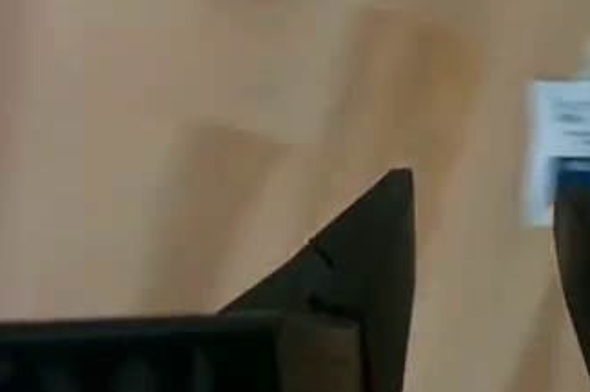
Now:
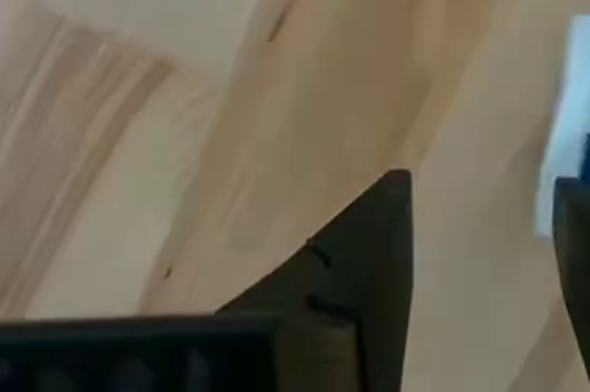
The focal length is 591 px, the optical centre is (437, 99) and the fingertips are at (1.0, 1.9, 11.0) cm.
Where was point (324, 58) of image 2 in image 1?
[375, 133]
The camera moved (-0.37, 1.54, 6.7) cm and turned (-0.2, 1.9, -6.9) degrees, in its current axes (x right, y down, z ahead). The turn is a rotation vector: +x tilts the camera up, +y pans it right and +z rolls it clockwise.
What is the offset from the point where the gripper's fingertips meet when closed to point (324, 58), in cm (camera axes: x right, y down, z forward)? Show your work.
Match in image 1: (375, 133)
Lens distortion: small
With the camera's turn undone = (375, 133) rotated by (0.2, -1.9, 6.9) degrees = (352, 122)
Shift in y = 122 − 58 = 64 px
Pixels from centre = 122 − 99 = 23 px
Depth = (focal length × move down − pixels from centre × move ahead) / shift = (591 × 1.54 − 23 × 6.7) / 64 = (910.14 − 154.1) / 64 = 756.04 / 64 = 11.8 cm
Right of the camera = (x − centre x) × depth / focal length = (324 − 437) × 11.8 / 591 = -2.3 cm
Down from the camera = (y − centre y) × depth / focal length = (58 − 99) × 11.8 / 591 = -0.8 cm
From the fingertips = (right, down, depth) − fingertips = (-2.3, -0.8, 11.8) − (1.0, 1.9, 11.0) = (-3.3, -2.7, 0.8) cm
Between the fingers? no
